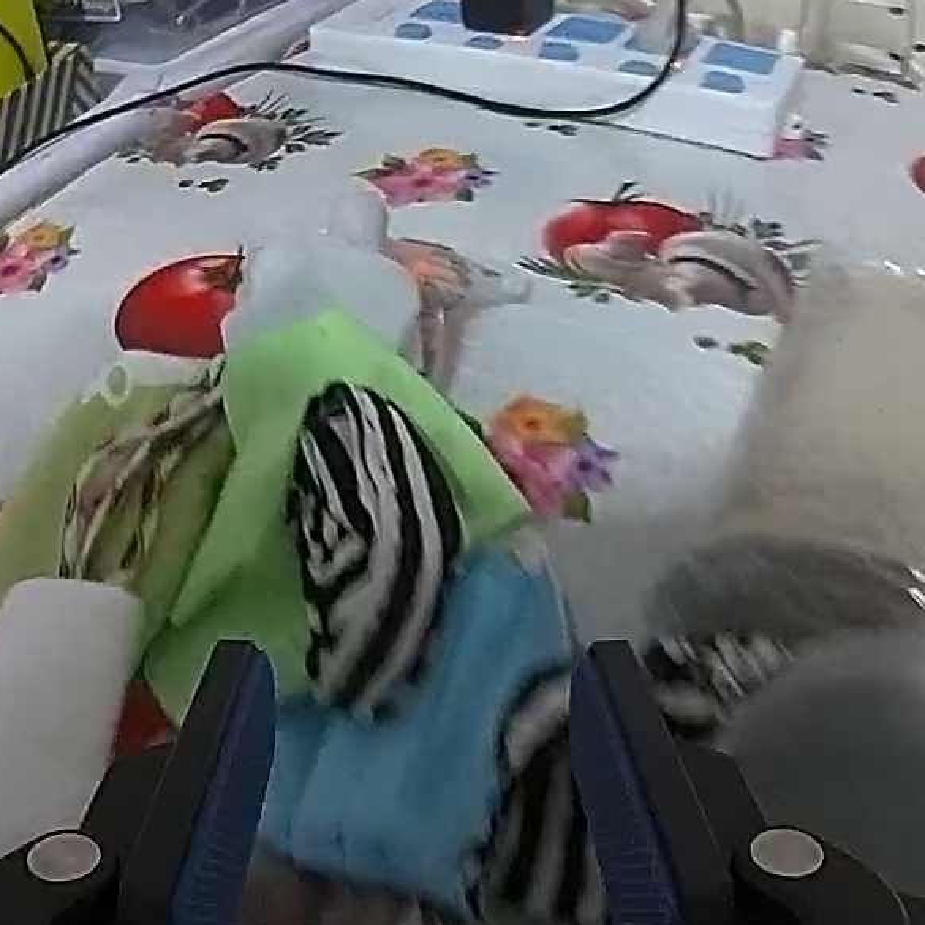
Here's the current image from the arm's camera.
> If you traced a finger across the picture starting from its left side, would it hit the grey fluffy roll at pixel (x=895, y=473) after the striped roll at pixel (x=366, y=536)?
yes
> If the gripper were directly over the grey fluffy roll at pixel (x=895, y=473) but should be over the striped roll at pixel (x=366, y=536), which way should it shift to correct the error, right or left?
left
